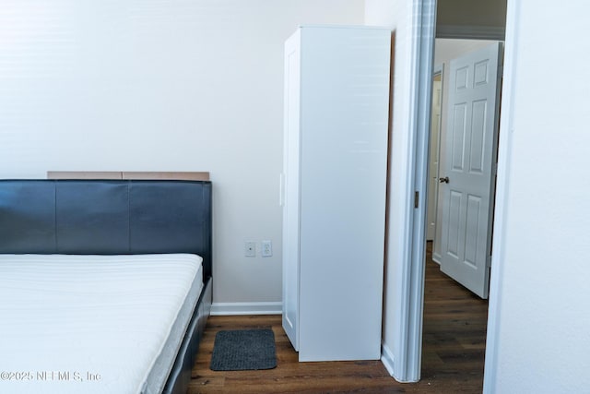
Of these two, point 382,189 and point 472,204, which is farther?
point 472,204

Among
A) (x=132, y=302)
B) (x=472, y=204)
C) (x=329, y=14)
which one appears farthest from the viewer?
(x=472, y=204)

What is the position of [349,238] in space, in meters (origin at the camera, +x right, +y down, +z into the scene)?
(0.30, 0.23, 2.48)

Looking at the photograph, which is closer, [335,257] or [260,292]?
[335,257]

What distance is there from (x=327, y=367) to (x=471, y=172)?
6.78 ft

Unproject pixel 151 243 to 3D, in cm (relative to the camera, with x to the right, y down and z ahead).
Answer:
(-92, 30, 293)

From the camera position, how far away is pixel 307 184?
2430 millimetres

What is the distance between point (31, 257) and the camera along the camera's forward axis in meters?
2.71

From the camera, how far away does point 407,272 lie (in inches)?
89.7

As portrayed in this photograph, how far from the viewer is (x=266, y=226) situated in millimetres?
3109

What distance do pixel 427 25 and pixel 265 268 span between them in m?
1.84

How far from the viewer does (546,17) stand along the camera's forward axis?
1227 millimetres

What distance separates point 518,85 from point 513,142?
0.17 meters

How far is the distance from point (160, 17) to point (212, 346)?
2059 millimetres

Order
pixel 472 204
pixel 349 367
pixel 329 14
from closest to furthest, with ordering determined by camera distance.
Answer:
1. pixel 349 367
2. pixel 329 14
3. pixel 472 204

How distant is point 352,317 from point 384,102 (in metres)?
1.18

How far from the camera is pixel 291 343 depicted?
2699 millimetres

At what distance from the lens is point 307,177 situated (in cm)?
242

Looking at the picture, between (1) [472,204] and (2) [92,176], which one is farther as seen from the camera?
(1) [472,204]

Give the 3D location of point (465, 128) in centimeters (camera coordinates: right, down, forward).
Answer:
(142, -57, 381)

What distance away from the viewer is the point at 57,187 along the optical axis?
2875 millimetres

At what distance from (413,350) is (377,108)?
1.26m

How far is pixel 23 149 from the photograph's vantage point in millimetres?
2967
